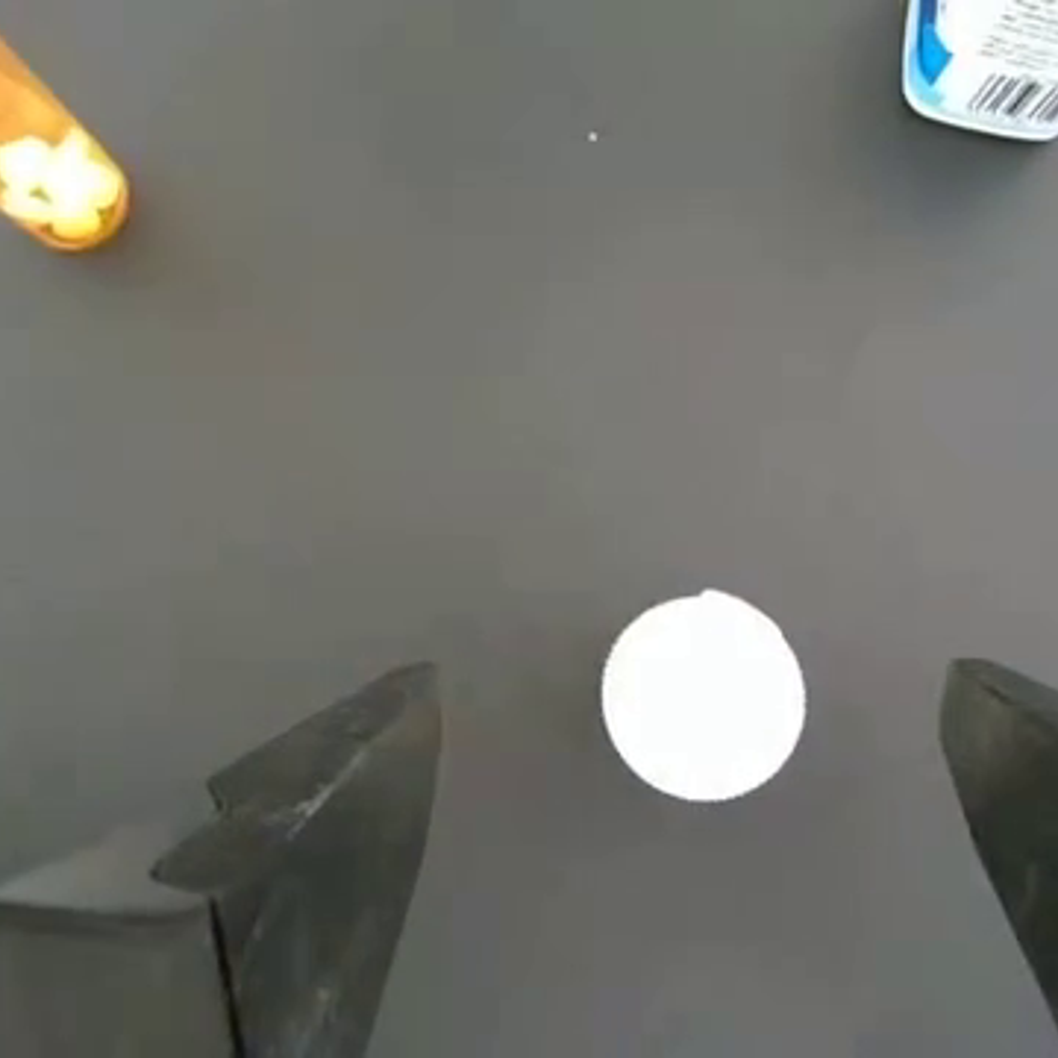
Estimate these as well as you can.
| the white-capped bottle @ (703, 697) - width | 2.7cm. |
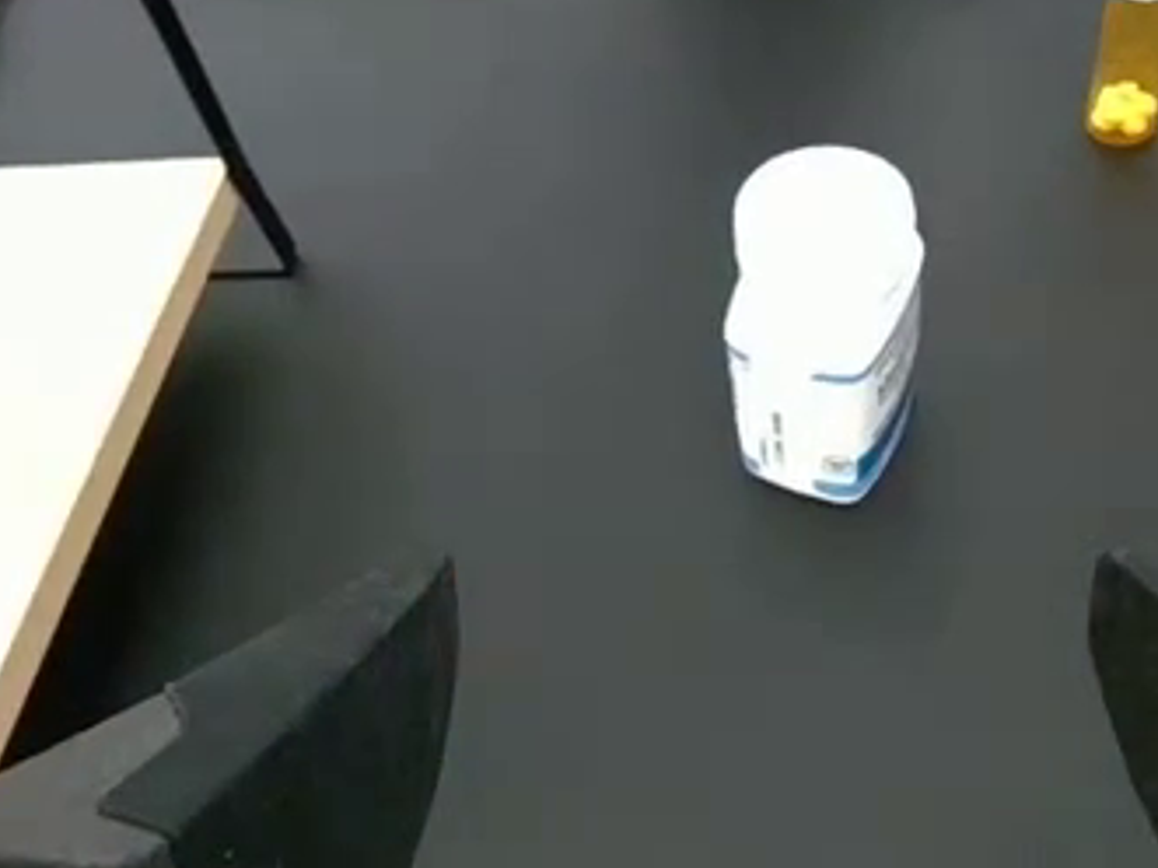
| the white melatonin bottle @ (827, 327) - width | 4.5cm. |
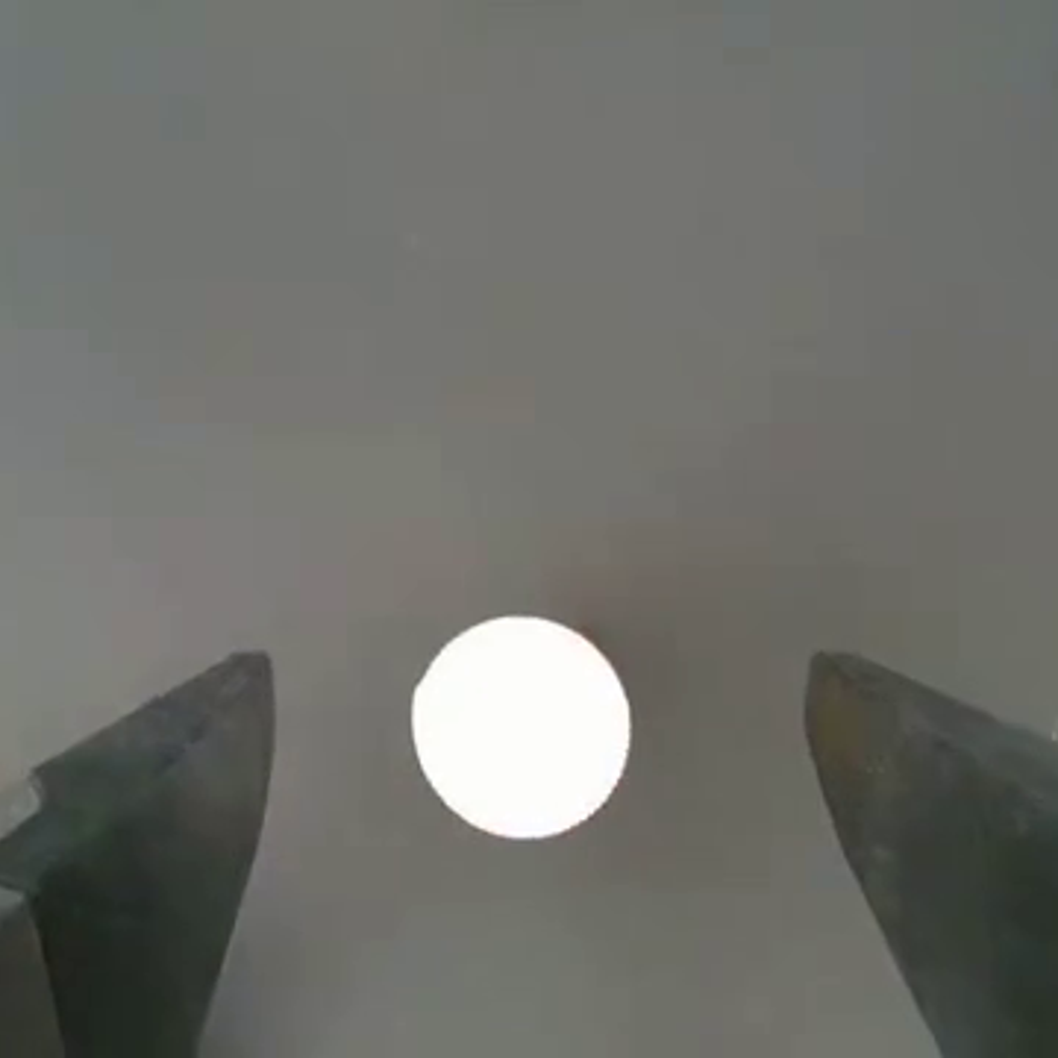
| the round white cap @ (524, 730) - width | 2.7cm. |
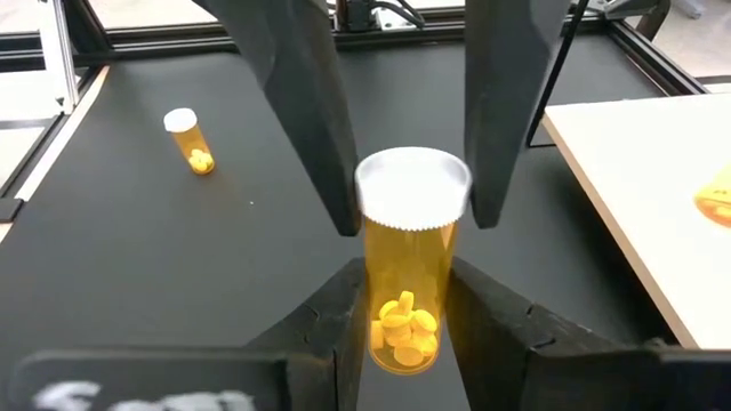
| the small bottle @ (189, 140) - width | 2.5cm. |
